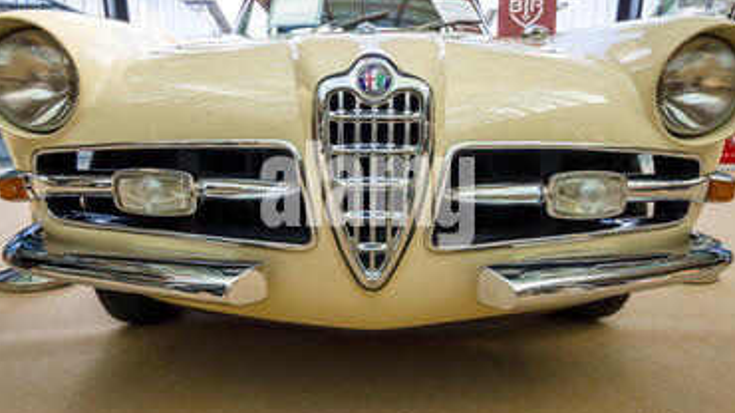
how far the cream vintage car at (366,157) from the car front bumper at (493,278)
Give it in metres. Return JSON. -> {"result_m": 0.36}
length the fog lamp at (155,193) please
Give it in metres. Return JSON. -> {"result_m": 0.18}
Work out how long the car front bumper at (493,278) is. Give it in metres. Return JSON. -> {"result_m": 1.51}
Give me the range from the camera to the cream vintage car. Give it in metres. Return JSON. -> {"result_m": 1.24}
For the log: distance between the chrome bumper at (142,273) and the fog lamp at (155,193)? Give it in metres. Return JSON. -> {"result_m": 0.17}
